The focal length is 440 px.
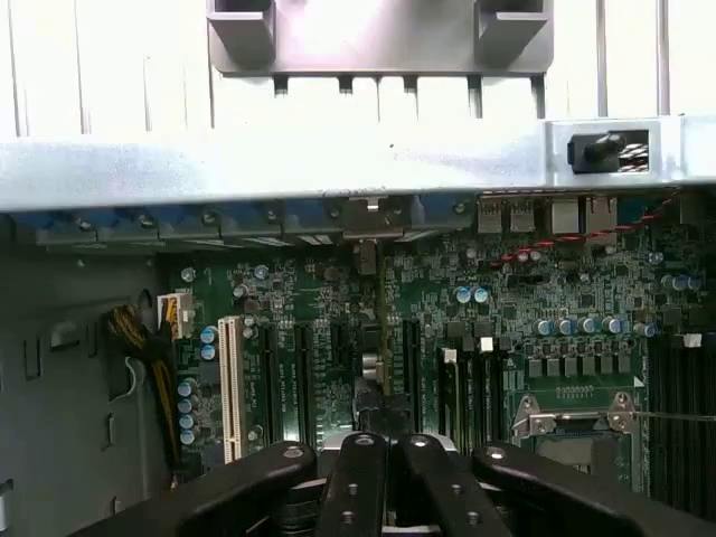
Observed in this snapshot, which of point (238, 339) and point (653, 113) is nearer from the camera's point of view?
point (238, 339)

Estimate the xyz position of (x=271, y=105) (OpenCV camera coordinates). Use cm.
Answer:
(-5.3, -10.4, 27.1)

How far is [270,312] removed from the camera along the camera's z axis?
0.25m

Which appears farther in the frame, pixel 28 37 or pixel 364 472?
pixel 28 37

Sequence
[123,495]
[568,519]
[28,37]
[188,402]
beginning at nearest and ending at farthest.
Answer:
[568,519]
[123,495]
[188,402]
[28,37]

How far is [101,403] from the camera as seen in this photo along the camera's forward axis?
0.626 feet

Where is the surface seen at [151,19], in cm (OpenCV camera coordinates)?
(-12.7, -15.8, 27.0)

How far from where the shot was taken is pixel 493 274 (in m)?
0.25

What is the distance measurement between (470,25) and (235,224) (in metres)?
0.21

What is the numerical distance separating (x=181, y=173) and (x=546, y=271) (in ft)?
0.70

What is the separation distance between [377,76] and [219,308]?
6.69 inches

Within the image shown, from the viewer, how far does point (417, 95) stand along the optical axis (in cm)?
27.2

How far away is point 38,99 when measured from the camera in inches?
10.56

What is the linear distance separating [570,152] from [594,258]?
0.17m

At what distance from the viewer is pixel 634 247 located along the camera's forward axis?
0.26 meters

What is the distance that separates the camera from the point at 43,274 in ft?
0.51

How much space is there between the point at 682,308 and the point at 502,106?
0.16m

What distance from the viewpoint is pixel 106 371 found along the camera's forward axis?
0.645 feet

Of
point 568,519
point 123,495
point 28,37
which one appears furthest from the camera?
point 28,37

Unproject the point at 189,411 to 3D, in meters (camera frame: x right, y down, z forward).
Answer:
(-0.095, 0.078, 0.248)

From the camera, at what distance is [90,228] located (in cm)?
14.3

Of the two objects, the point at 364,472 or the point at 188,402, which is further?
the point at 188,402

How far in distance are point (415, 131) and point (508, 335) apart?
183mm
